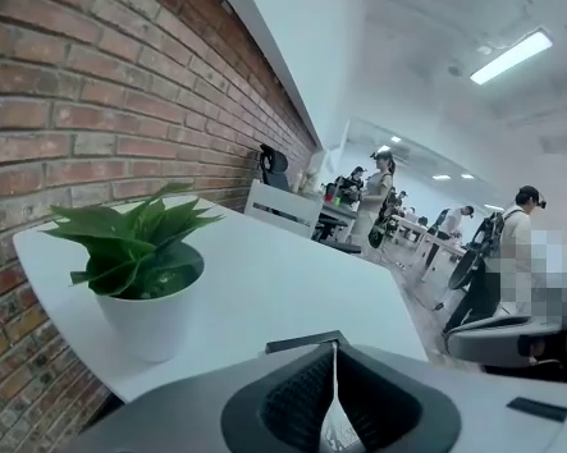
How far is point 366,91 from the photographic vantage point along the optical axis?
255.9cm

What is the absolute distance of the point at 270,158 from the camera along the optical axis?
3.737ft

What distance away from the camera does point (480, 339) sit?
9.0cm

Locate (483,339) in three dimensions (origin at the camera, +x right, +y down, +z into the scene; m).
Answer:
(0.158, 0.092, 0.088)

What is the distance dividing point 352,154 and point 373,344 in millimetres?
4122

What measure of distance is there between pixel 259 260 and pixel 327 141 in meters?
2.80

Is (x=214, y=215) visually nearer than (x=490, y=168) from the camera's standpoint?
Yes

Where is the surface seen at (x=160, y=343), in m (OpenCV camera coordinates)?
(-0.121, 0.104, 0.156)

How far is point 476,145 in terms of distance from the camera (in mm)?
2165

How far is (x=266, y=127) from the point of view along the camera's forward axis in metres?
1.25

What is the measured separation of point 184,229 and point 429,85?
3805 mm

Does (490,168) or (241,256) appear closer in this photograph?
(241,256)

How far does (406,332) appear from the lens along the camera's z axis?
29.2 centimetres

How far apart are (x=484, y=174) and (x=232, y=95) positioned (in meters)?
3.96

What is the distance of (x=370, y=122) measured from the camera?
2687mm

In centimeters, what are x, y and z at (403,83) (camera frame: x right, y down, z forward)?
(172.3, -232.9, 232.4)

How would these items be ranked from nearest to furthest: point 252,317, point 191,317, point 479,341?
point 479,341 → point 191,317 → point 252,317

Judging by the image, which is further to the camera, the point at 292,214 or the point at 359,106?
the point at 359,106

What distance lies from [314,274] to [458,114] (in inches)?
148.28

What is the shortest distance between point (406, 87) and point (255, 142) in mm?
2860

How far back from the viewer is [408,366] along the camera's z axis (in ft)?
0.20

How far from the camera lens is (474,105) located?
6.495 feet

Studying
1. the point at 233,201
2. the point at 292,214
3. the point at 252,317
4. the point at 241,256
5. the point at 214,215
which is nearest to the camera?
the point at 252,317
